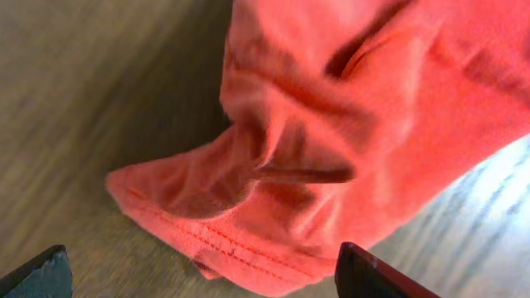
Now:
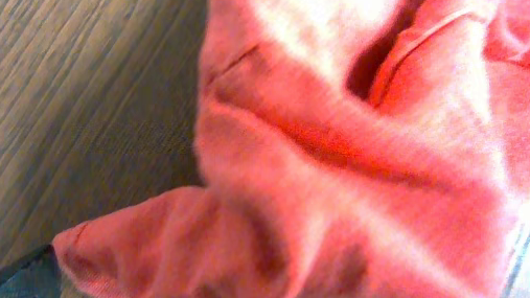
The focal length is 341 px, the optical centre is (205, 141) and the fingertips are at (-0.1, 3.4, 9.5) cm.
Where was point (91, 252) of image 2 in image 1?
[135, 184]
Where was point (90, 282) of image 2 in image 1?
[131, 207]
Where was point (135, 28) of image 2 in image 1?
[174, 24]
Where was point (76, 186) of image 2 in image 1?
[124, 140]
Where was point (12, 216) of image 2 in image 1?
[76, 158]
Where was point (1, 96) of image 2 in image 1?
[72, 70]
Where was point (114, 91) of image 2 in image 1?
[156, 71]
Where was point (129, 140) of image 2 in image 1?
[164, 109]
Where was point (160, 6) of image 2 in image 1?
[194, 8]
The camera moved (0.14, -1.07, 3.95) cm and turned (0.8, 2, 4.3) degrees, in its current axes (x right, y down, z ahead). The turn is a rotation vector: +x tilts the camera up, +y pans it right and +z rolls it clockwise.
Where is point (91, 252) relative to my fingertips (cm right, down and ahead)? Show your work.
Match in image 1: (135, 184)
Lens distortion: small
With the camera's turn undone = (135, 184) rotated by (-0.8, -2, -4.3) degrees = (126, 195)
Disparity in y = 195 − 252 = -57 px
Pixels from centre = 195 − 141 = 54 px
Depth = (focal length × move down − pixels from centre × move ahead) / disparity = (341 × (-1.07) − 54 × 3.95) / (-57) = (-364.87 − 213.3) / (-57) = -578.17 / (-57) = 10.1 cm
Right of the camera = (x − centre x) × depth / focal length = (91 − 205) × 10.1 / 341 = -3.4 cm
Down from the camera = (y − centre y) × depth / focal length = (252 − 141) × 10.1 / 341 = 3.3 cm
From the fingertips = (right, down, depth) − fingertips = (-3.4, 3.3, 10.1) − (-0.1, 3.4, 9.5) = (-3.3, -0.1, 0.6) cm
Is that point where the fingertips would close? maybe
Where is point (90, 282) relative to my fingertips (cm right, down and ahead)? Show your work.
Match in image 1: (131, 207)
Lens distortion: small
With the camera's turn undone = (131, 207) rotated by (-0.8, -2, -4.3) degrees = (124, 218)
Disparity in y = 218 − 282 = -64 px
Pixels from centre = 218 − 141 = 77 px
Depth = (focal length × move down − pixels from centre × move ahead) / disparity = (341 × (-1.07) − 77 × 3.95) / (-64) = (-364.87 − 304.15) / (-64) = -669.02 / (-64) = 10.5 cm
Right of the camera = (x − centre x) × depth / focal length = (90 − 205) × 10.5 / 341 = -3.5 cm
Down from the camera = (y − centre y) × depth / focal length = (282 − 141) × 10.5 / 341 = 4.3 cm
From the fingertips = (right, down, depth) − fingertips = (-3.5, 4.3, 10.5) − (-0.1, 3.4, 9.5) = (-3.4, 0.9, 1.0) cm
Is that point where the fingertips would close? maybe
